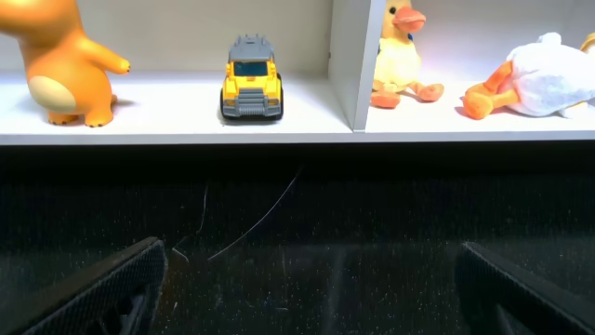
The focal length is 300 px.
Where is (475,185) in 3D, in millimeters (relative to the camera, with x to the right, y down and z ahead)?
(240, 23, 389)

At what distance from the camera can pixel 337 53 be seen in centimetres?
36.3

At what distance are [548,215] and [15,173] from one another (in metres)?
0.659

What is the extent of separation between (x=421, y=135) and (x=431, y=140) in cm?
1.3

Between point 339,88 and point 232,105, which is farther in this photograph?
point 339,88

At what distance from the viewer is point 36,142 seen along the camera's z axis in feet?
0.947

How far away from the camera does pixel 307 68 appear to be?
44.5 cm

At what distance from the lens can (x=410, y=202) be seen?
0.358m

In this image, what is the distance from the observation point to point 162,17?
404 millimetres

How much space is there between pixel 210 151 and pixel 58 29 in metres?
0.231

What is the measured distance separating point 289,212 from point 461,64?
12.39 inches

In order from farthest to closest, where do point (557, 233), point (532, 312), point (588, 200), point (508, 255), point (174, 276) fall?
point (588, 200), point (557, 233), point (508, 255), point (174, 276), point (532, 312)

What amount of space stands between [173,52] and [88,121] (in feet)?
0.605

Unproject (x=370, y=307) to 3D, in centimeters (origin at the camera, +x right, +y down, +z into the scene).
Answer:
(6.6, 11.5, 24.7)

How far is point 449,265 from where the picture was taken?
28.4 cm

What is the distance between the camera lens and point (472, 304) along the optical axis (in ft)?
0.278

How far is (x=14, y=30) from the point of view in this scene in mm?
231

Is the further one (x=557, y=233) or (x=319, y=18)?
(x=319, y=18)

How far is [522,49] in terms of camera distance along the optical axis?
1.041 ft

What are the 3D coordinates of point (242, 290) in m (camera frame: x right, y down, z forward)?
(-0.042, 0.105, 0.257)

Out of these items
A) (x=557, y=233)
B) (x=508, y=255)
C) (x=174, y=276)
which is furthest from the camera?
(x=557, y=233)

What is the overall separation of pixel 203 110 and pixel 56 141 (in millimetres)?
142

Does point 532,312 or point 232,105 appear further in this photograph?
point 232,105
